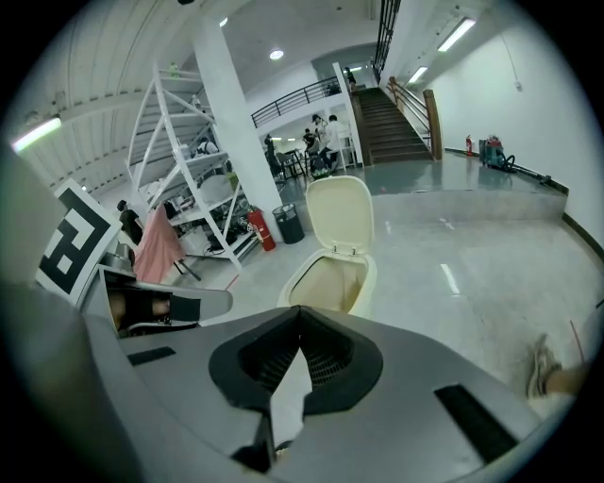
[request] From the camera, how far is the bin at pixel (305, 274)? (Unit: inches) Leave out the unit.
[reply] 17.2
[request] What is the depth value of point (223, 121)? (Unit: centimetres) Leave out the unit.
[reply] 91.7
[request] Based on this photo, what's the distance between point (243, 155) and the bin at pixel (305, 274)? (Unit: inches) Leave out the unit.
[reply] 46.5
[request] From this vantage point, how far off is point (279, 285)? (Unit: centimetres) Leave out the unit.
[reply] 93.4
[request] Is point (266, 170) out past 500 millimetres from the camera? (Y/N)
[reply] Y
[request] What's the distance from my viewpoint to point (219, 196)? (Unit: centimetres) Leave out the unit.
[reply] 109.4
